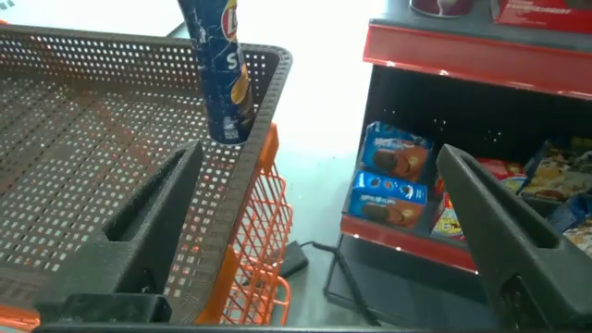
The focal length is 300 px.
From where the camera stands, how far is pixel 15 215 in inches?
12.98

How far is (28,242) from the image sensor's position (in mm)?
316

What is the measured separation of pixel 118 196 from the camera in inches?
13.91

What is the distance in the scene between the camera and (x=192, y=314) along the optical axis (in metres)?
0.185

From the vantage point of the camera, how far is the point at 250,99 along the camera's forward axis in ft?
1.171

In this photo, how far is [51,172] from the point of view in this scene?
0.373 metres

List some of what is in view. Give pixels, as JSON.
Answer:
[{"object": "blue can", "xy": [222, 74]}]

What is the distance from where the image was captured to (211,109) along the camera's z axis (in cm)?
34.1

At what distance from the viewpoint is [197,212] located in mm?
333
